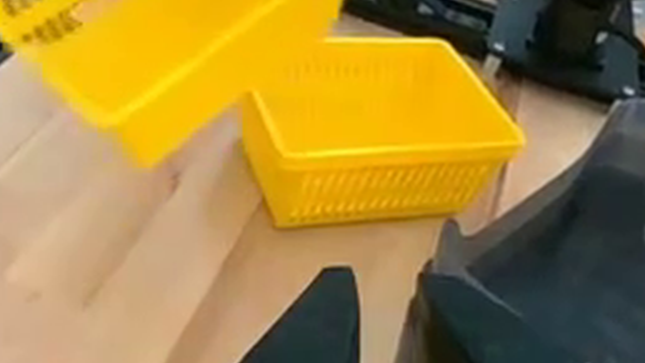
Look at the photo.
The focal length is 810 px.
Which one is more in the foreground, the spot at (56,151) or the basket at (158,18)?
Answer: The basket at (158,18) is nearer.
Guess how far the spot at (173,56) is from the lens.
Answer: The camera is 0.390 m from the spot at (173,56).
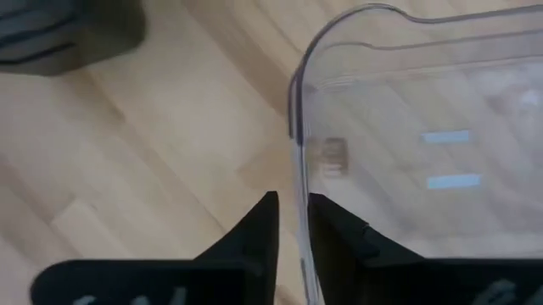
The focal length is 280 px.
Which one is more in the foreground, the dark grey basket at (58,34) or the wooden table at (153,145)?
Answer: The dark grey basket is nearer.
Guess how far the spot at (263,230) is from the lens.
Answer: The camera is 0.072 m from the spot at (263,230).
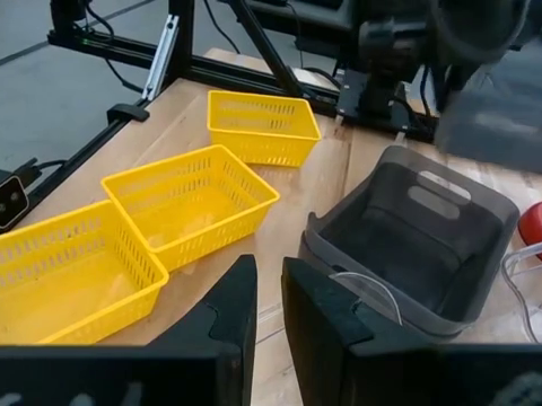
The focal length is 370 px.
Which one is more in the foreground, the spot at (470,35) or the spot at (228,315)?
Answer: The spot at (228,315) is nearer.
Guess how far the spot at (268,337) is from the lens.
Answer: The camera is 0.329 m from the spot at (268,337).
